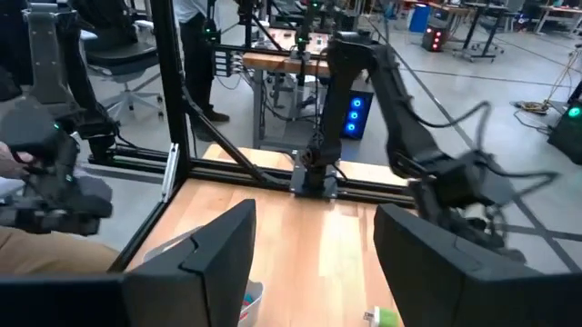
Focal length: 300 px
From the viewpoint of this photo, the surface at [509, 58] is 216.5in away.
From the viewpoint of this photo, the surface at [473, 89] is 166.9in away.
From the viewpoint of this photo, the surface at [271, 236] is 26.4in away.
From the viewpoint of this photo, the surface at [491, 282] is 2.1in away.
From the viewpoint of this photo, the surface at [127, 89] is 116.3in away.
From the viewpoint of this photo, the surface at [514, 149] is 113.6in away.
